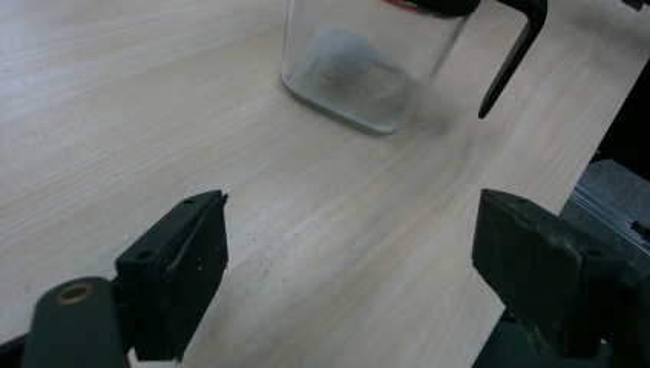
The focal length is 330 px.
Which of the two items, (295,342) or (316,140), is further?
(316,140)

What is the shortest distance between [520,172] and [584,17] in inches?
10.71

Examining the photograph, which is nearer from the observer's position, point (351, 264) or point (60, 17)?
point (351, 264)

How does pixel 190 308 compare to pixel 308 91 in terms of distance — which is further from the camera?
pixel 308 91

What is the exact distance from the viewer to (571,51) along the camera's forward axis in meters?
0.282

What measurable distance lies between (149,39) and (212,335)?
0.508 ft

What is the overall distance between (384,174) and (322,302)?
68mm

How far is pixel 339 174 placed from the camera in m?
0.153

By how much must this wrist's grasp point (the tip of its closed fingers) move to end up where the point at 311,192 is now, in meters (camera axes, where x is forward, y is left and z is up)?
(0.031, 0.015, 0.004)

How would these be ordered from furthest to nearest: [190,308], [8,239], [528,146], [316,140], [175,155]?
[528,146], [316,140], [175,155], [8,239], [190,308]

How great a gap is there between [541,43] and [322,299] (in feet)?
0.950

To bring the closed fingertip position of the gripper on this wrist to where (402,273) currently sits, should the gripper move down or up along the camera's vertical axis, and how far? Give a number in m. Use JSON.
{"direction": "down", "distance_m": 0.028}

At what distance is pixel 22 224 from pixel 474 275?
0.169 m

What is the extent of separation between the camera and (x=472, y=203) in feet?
0.528

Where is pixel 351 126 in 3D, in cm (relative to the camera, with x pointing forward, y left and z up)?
(17.2, -1.4, 3.0)

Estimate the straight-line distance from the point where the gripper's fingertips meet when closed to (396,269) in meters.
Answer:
0.037

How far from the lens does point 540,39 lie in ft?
0.924

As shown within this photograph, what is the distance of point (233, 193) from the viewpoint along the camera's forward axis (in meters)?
0.135

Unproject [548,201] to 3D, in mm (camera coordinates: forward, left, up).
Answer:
(173, -117, -9)

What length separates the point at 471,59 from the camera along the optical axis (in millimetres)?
237

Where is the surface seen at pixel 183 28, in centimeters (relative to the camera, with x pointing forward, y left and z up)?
(18.7, 8.0, 8.8)

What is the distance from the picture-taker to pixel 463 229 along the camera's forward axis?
15.1 cm

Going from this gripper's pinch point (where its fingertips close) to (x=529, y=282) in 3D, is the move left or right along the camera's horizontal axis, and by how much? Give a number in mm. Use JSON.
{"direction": "right", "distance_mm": 35}

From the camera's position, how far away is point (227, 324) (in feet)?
0.355

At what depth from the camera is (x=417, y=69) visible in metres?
0.153

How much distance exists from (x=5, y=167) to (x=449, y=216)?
178mm

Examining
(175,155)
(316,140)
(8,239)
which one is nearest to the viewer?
(8,239)
